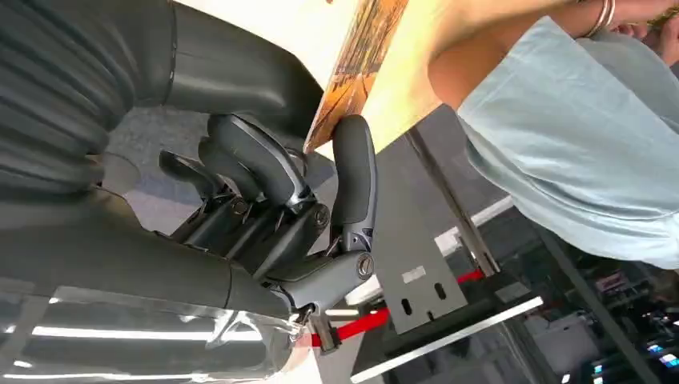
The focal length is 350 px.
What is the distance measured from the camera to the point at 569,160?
0.353m

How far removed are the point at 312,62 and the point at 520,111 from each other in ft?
0.780

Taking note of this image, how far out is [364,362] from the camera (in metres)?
0.877

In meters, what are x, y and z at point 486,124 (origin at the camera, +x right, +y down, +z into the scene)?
(0.169, -0.081, 0.398)

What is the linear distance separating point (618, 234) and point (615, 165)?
0.245 ft

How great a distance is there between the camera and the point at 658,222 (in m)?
0.320

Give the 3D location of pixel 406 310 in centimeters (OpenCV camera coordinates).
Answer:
(17.3, 30.1, 90.3)

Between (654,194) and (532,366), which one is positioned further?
(532,366)

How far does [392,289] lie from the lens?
3.106 ft

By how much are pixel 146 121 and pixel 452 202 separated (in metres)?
1.197

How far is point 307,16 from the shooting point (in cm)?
35.5

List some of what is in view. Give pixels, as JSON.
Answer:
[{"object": "card", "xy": [356, 68]}]

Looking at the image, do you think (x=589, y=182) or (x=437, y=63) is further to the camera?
(x=437, y=63)

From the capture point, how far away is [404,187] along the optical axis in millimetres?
1106

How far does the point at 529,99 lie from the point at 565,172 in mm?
85

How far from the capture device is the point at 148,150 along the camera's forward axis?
1395 millimetres

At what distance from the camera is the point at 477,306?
83.7cm
